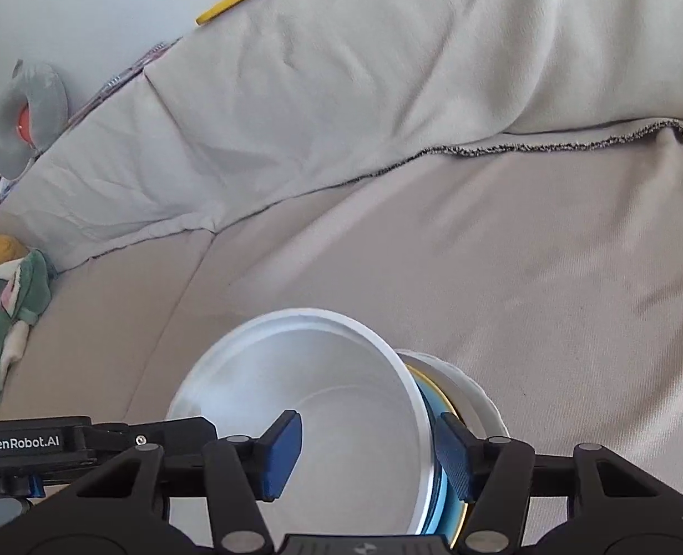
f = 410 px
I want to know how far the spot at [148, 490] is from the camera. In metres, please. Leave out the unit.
0.066
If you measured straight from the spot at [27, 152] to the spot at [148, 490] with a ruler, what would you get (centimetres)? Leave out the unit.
118.8
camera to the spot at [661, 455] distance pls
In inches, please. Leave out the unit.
7.0
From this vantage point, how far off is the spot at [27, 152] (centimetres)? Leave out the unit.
84.1
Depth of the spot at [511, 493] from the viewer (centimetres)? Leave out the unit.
6.5
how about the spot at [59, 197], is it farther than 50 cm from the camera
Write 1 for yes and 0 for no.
1
